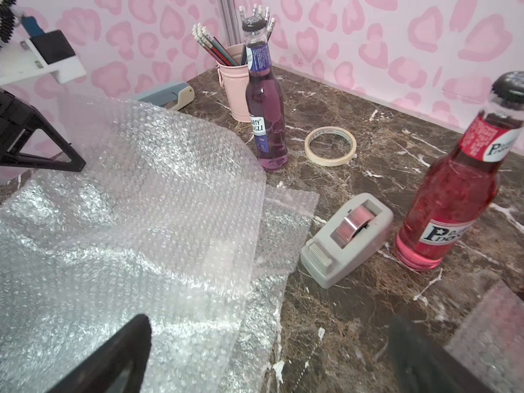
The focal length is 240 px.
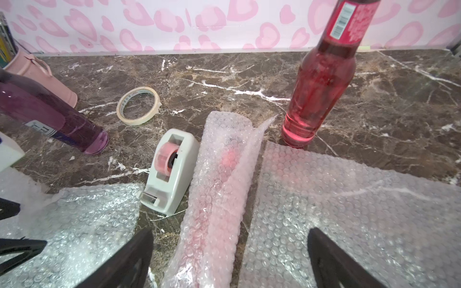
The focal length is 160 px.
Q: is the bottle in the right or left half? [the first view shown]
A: Right.
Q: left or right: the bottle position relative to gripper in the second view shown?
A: Right.
